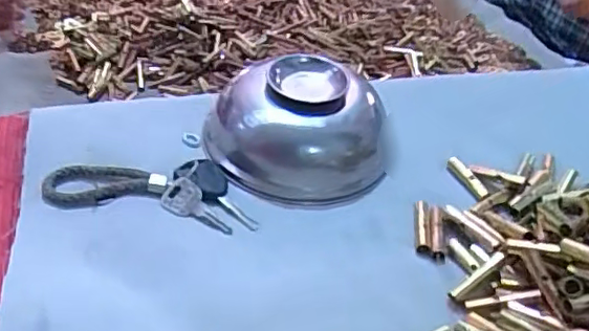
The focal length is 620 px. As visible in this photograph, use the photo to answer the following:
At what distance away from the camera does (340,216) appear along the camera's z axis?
0.425 meters

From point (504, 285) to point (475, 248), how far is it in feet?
0.118

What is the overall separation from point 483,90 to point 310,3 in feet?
1.631

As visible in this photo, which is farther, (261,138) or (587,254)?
(261,138)

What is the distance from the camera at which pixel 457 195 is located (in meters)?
0.455

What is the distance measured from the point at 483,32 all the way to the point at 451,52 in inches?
4.28

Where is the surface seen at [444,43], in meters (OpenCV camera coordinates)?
(0.252, -0.204, 1.039)

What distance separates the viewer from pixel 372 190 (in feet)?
1.463

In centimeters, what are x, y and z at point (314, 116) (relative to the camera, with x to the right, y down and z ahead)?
(1.4, -3.4, 43.1)

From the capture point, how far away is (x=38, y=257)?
35.1 centimetres

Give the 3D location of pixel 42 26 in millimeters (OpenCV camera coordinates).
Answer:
(-384, -212, 946)

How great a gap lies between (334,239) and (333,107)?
94 mm

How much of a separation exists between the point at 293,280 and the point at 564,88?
0.364m

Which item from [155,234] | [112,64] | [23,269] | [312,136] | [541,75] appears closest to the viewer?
[23,269]

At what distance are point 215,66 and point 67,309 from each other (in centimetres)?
58.6

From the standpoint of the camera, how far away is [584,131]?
54.4 cm

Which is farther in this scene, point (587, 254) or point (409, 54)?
point (409, 54)

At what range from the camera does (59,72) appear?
0.864 metres

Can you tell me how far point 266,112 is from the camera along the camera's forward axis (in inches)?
17.38

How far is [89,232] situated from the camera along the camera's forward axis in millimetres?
380

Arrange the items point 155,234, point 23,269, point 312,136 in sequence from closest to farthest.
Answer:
point 23,269 < point 155,234 < point 312,136

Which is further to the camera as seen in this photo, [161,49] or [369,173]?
[161,49]

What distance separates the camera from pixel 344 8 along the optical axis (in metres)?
1.028
